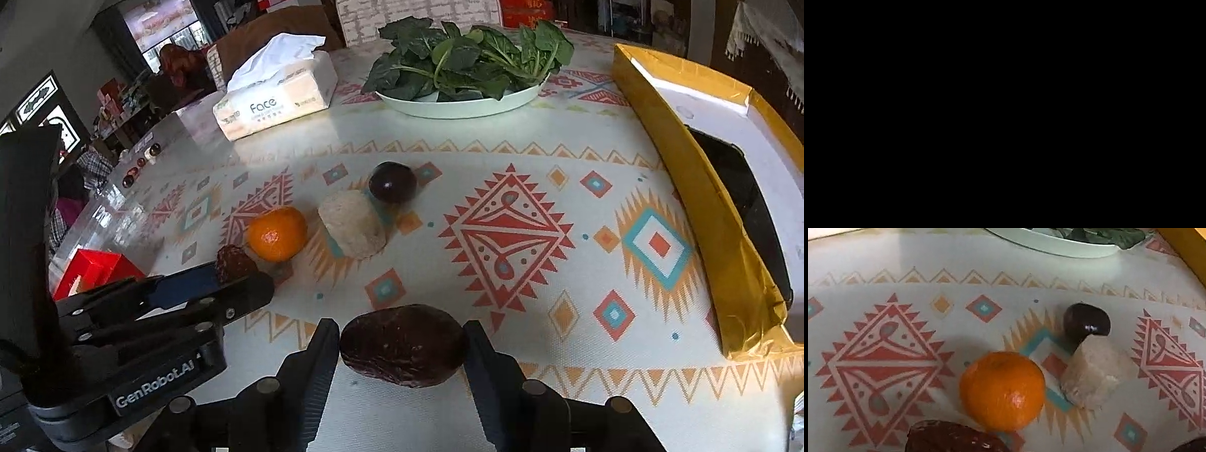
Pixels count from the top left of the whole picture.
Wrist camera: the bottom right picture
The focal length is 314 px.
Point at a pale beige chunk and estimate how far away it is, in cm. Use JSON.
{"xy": [1096, 369], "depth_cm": 13.0}
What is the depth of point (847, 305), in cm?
18.6
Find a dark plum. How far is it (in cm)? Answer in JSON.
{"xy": [1086, 323], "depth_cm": 16.3}
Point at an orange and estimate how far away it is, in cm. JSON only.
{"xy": [1002, 391], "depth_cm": 12.2}
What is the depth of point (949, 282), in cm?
20.5
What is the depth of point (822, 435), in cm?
13.4
